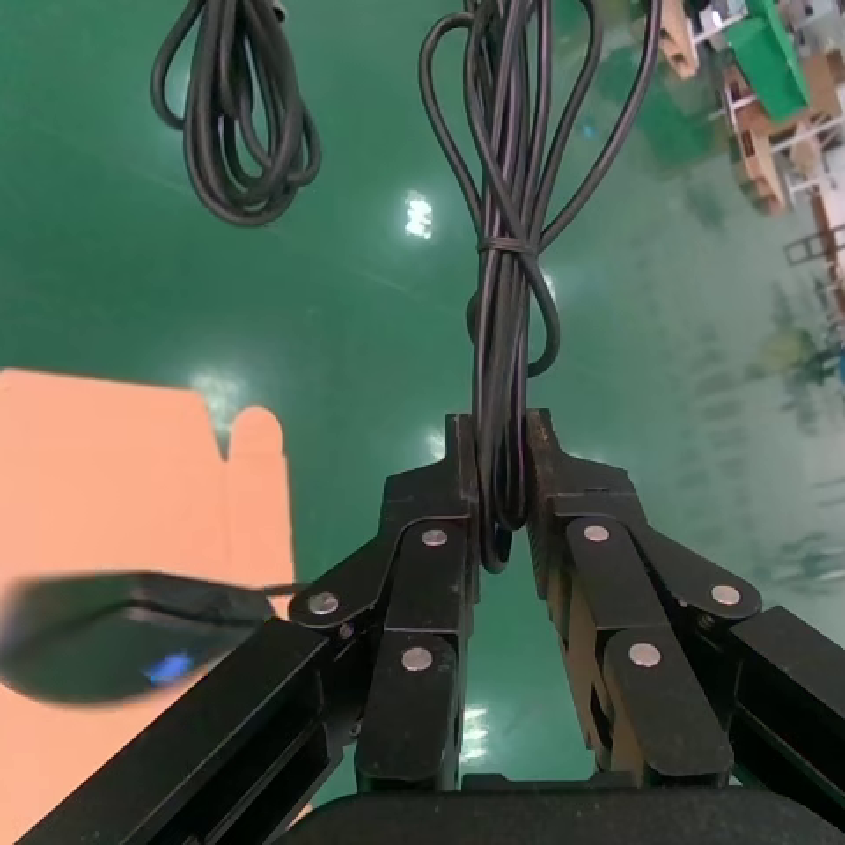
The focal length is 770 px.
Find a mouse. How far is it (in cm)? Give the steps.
Location: (115, 638)
Edge pixels: (142, 571), (142, 699)
Apparent span = 699 - 571 = 128 px
True span ≈ 7.7 cm
Depth = focal length × true span / apparent span = 770 × 7.7 / 128 = 46.3 cm
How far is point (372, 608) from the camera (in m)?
0.103
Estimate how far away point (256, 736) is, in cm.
8.5
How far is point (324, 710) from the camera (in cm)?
9.6
